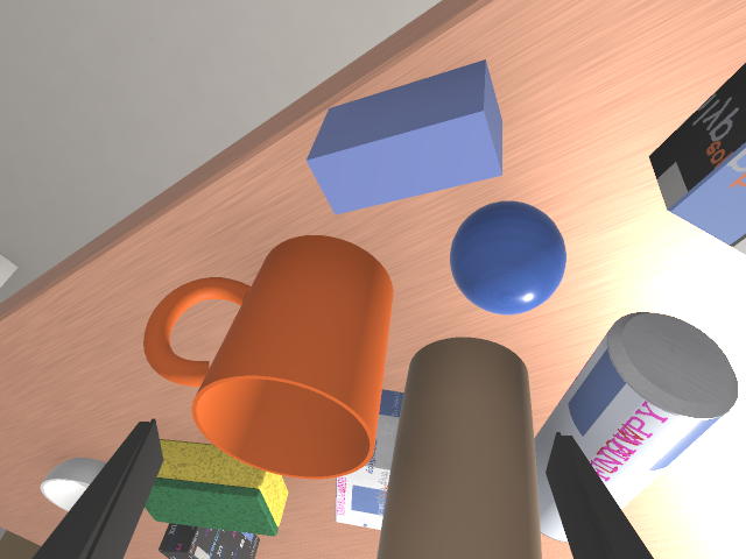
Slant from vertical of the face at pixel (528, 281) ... 65 deg
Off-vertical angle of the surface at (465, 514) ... 0 deg
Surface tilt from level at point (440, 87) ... 90 deg
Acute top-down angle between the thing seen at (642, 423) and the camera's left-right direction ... 81 deg
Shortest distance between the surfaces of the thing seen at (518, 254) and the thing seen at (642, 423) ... 3.9 centimetres
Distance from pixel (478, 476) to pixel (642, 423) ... 6.8 centimetres
